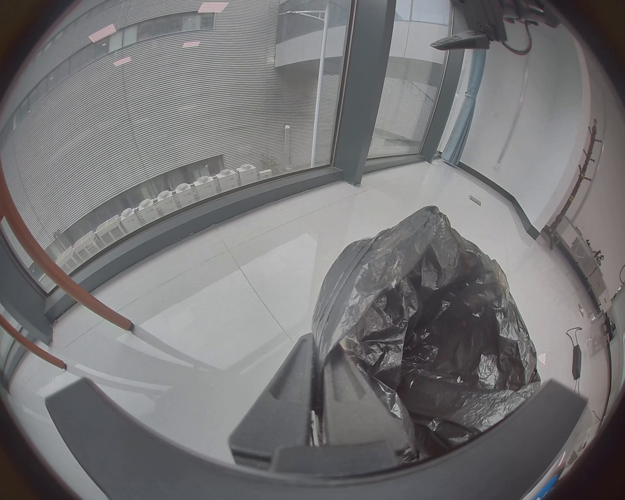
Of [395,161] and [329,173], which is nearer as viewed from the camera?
[329,173]

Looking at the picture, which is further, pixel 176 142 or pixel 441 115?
pixel 441 115

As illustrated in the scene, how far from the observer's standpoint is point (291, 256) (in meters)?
0.456

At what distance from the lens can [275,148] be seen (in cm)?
58.7

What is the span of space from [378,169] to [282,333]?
1.110 metres

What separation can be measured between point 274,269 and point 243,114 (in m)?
0.501

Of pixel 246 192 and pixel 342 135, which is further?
pixel 342 135

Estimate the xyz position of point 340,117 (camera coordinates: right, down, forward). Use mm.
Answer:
(129, -609, 649)

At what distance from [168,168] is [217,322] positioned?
1.519 feet

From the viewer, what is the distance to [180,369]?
23.3 cm

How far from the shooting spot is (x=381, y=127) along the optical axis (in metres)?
0.905

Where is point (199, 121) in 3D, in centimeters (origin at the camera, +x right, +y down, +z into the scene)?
(-32.9, -37.4, 36.0)

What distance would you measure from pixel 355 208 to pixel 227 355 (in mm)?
628

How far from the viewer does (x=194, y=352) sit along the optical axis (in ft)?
0.860

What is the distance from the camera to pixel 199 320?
0.309m

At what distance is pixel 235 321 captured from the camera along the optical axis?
321mm

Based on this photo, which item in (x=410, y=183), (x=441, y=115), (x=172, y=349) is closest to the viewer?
(x=172, y=349)

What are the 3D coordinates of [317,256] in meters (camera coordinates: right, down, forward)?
(0.016, 0.019, 0.464)

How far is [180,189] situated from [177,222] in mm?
111

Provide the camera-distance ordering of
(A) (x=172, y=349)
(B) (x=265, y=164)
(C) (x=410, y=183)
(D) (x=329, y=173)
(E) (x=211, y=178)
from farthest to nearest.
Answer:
(C) (x=410, y=183) > (D) (x=329, y=173) > (B) (x=265, y=164) > (E) (x=211, y=178) > (A) (x=172, y=349)

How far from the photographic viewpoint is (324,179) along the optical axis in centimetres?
75.2

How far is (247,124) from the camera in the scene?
0.463 metres

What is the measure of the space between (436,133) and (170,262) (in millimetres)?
2309
